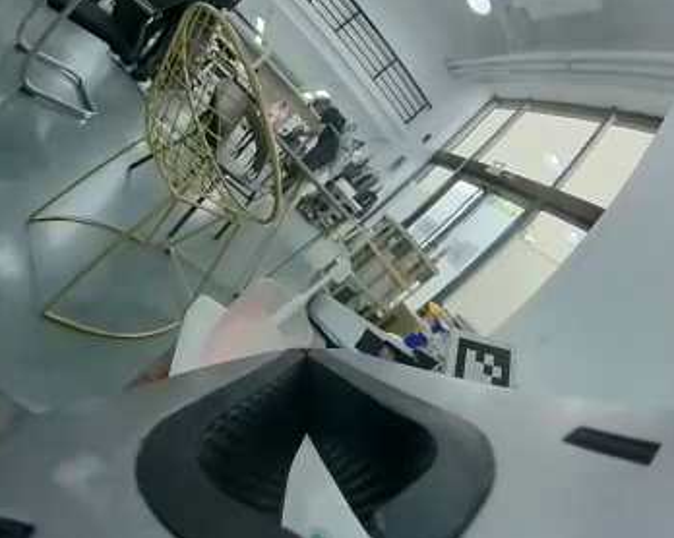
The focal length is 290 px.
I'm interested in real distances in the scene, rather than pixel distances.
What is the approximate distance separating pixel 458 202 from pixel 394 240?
2372 millimetres

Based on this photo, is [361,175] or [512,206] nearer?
[512,206]

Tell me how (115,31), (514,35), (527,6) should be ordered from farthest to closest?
(514,35), (527,6), (115,31)

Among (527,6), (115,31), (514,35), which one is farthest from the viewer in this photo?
(514,35)

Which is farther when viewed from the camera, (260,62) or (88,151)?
(260,62)

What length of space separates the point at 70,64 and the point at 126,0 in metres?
0.802

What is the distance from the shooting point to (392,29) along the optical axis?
4599mm

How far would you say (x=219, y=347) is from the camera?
257 millimetres

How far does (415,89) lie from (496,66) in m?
1.695

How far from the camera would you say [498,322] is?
292.7 cm

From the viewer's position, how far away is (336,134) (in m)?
3.124

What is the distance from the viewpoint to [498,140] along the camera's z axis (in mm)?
4324

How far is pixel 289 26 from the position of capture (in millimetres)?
4124

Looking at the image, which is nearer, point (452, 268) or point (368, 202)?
point (452, 268)

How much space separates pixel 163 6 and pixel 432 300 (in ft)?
12.220

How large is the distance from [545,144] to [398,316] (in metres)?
3.425

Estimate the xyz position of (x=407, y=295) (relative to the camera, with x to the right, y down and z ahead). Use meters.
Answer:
(0.635, 0.242, 2.679)

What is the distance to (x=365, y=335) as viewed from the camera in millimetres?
258

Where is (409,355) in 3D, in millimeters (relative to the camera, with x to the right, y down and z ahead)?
(60, 72, 245)

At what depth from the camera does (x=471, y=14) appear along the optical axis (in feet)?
13.048

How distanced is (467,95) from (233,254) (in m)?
5.867

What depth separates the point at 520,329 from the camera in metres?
2.482

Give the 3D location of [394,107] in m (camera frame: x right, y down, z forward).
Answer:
(1.259, -3.269, 5.429)
